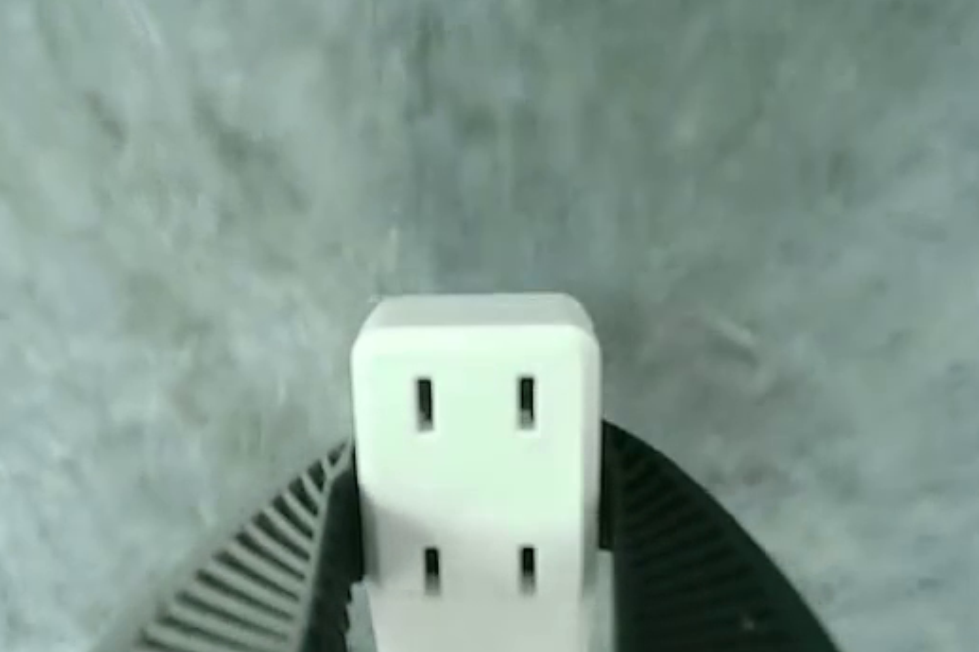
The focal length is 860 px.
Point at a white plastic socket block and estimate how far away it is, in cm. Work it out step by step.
Position in the image: (479, 401)
Opposite edges: (361, 500), (596, 500)
Apparent span = 596 − 361 = 235 px
Actual span ≈ 2.9 cm
Distance = focal length × actual span / apparent span = 860 × 2.9 / 235 = 10.6 cm
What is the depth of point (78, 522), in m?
0.184
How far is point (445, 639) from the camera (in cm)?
11.0
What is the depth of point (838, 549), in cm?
14.9
